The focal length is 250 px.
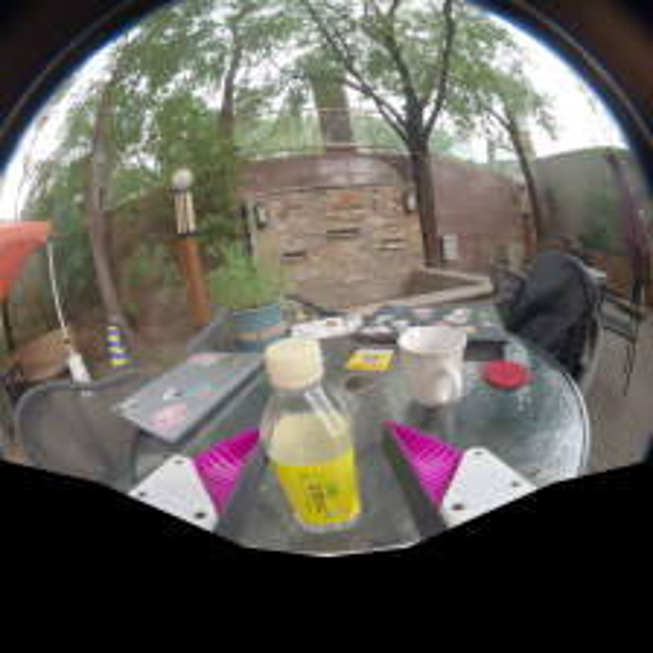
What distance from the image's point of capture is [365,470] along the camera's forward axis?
9.33 inches

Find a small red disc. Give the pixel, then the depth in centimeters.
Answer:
(505,374), 34.1 centimeters

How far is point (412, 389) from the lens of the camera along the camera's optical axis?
1.034ft

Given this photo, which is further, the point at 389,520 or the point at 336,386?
the point at 336,386

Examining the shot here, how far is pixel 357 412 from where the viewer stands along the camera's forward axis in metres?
0.341

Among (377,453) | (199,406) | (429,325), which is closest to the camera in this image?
(377,453)

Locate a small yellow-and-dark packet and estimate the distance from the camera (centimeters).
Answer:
(368, 360), 48.6 centimeters

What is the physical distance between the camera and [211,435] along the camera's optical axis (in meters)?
0.320

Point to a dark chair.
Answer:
[549,301]

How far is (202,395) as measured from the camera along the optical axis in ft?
1.301

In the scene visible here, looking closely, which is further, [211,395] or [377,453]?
[211,395]

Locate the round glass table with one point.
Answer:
(511, 438)

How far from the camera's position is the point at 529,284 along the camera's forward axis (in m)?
0.603

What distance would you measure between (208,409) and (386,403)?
275 mm

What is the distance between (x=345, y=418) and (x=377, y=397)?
22.9 cm

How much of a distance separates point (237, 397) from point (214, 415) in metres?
0.060

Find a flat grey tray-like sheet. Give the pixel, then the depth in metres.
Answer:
[176,397], 0.389 metres

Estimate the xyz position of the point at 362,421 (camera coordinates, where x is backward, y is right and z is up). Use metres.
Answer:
(-0.322, 0.046, -0.128)

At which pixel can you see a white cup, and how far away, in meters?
(432, 365), 0.281 meters

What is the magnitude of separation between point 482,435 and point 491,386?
11.8cm

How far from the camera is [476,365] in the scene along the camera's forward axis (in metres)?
0.393

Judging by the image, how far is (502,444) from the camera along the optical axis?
0.217m

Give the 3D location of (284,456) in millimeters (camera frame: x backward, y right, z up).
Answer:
(-139, -27, -80)
